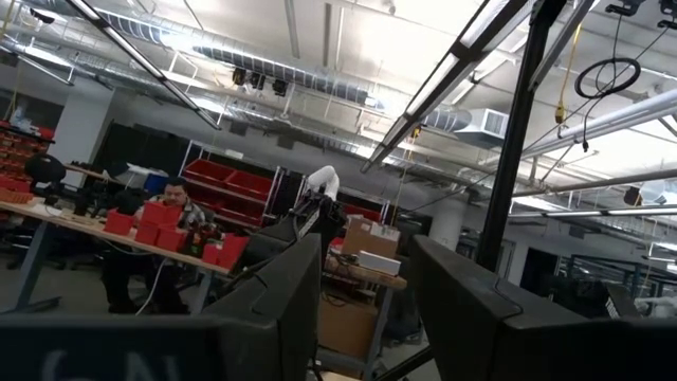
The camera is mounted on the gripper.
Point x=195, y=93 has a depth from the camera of 4.70 m.
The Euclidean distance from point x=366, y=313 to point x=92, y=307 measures 2.12 m.
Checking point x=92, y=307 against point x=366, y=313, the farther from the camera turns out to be point x=92, y=307.
